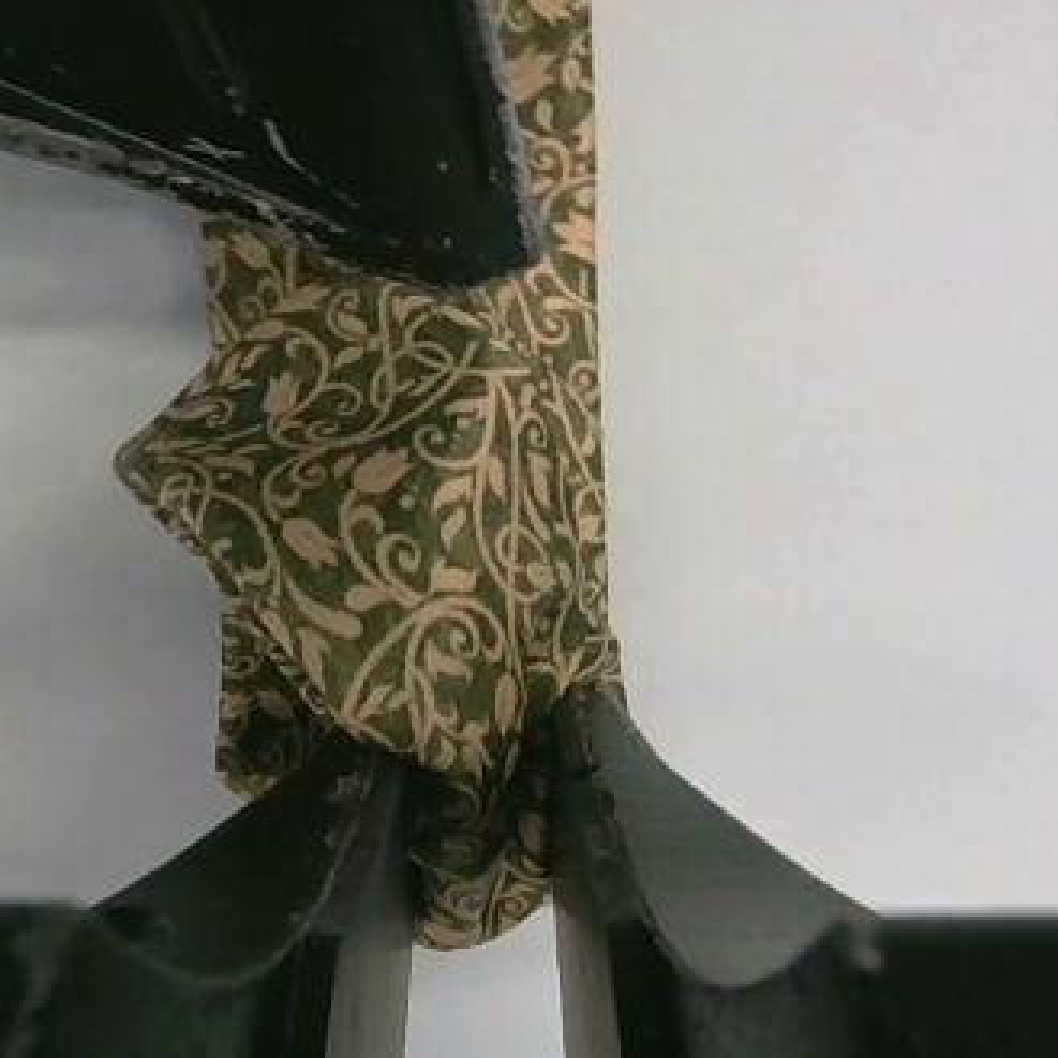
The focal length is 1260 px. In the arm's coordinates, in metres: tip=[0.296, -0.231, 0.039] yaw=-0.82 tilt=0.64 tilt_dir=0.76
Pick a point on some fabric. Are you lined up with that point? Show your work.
Fabric: pixel (377, 464)
Going straight down, the gripper lands at: (484, 696)
Error right in the image ≈ -0.011 m
Error up in the image ≈ 0.029 m
Image right, in the arm's axes = (cos(yaw), sin(yaw)) = (cos(-0.82), sin(-0.82)) = (0.682, -0.731)
Image up, in the arm's axes = (-sin(yaw), cos(yaw)) = (0.731, 0.682)
Move = error right * image right + error up * image up = -0.011 * (0.682, -0.731) + 0.029 * (0.731, 0.682) = (0.014, 0.028) m
Goal = tip + move = (0.296, -0.231) + (0.014, 0.028) = (0.310, -0.203) m
Distance to move = sqrt(0.014^2 + 0.028^2) = 0.031 m
Lined up (within 0.02 m)? 0.031 >= 0.02, so no
